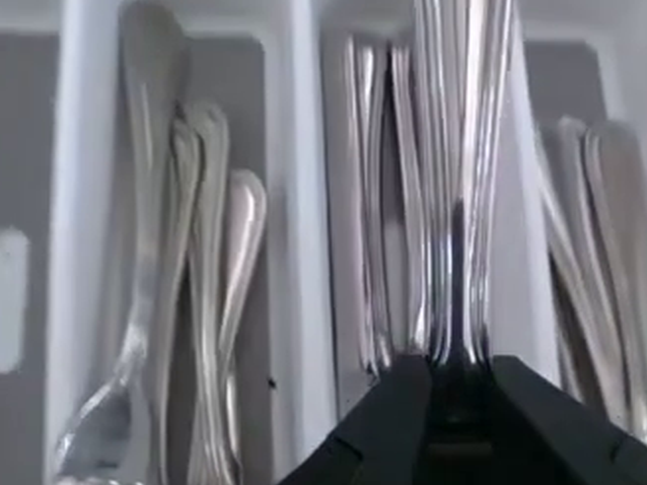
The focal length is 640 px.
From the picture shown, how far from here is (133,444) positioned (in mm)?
171

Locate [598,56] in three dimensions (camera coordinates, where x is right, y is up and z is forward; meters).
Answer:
(0.100, 0.068, 0.225)

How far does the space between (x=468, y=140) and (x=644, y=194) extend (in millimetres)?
128

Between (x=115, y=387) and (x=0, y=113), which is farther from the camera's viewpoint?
(x=0, y=113)

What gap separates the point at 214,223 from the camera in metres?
0.203

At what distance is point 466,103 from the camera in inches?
4.15

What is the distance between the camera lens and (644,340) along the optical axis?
189 millimetres

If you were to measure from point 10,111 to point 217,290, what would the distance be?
88mm

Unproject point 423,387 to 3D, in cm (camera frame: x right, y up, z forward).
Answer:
(1.4, -2.1, 8.9)

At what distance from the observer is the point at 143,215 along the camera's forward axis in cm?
20.3

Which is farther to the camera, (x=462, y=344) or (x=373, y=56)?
(x=373, y=56)

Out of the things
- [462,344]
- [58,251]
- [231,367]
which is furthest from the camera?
[231,367]

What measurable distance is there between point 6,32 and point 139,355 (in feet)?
0.385

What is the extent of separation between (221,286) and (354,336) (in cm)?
4.3

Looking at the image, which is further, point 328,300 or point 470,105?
point 328,300

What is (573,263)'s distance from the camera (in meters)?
0.197

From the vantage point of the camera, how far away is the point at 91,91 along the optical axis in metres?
0.187

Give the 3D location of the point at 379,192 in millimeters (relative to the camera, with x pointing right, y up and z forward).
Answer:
(18, 16, 203)

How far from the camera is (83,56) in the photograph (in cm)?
18.6

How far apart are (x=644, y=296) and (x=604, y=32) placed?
97mm

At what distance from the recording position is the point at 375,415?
0.257 feet

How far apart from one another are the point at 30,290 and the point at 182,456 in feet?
0.227

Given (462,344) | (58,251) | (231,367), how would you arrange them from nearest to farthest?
(462,344) < (58,251) < (231,367)
